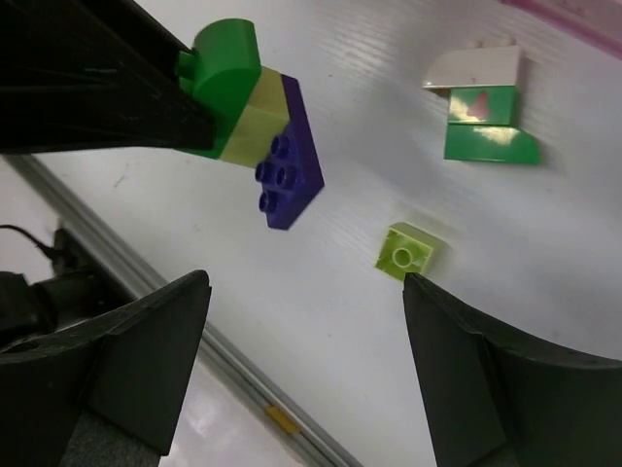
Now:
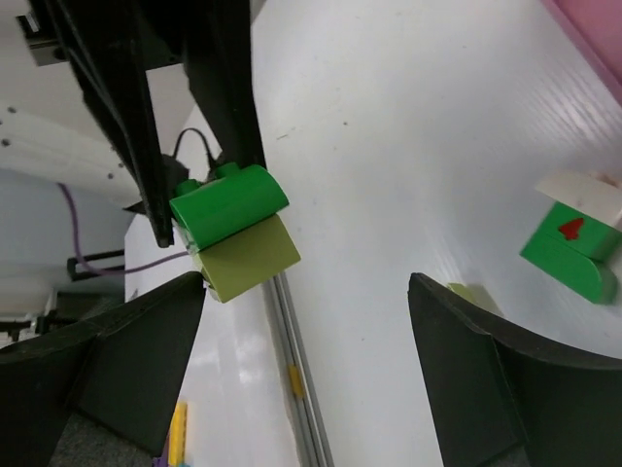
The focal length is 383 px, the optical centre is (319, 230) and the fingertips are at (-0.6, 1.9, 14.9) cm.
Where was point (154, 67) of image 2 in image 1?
out of view
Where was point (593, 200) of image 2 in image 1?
[484, 69]
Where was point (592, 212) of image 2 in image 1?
[489, 80]
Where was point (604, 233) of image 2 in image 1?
[510, 95]
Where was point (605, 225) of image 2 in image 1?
[507, 86]
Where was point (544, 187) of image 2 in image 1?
[433, 82]
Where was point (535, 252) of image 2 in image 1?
[457, 148]
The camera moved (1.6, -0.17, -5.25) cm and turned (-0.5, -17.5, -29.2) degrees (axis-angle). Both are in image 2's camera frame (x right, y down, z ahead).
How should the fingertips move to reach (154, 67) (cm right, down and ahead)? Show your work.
Same point in image 1: out of view, so can't triangulate
Depth ≈ 16.9 cm
Right of the camera ≈ -7.4 cm
Down from the camera ≈ -7.3 cm
Offset = (right, down, depth) - fingertips = (-7.4, -7.3, 16.9) - (-0.6, 1.9, 14.9) = (-6.8, -9.2, 2.0) cm
Between the fingers? no
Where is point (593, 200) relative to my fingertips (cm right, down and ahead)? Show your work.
Same point in image 1: (484, 69)
Lens distortion: small
Corrected for the turn = (484, 69) rotated by (0.5, 17.5, 29.2) degrees = (727, 185)
Parallax in x = 727 - 593 = 134 px
Pixels from centre = 727 - 319 = 408 px
Depth = (focal length × move right - pixels from centre × move ahead) / parallax = (383 × 1.6 - 408 × (-5.25)) / 134 = (612.8 - (-2142)) / 134 = 2754.8 / 134 = 20.6 cm
Right of the camera ≈ 15.0 cm
Down from the camera ≈ -1.6 cm
Offset = (right, down, depth) - fingertips = (15.0, -1.6, 20.6) - (-0.6, 1.9, 14.9) = (15.6, -3.5, 5.7) cm
Between the fingers? no
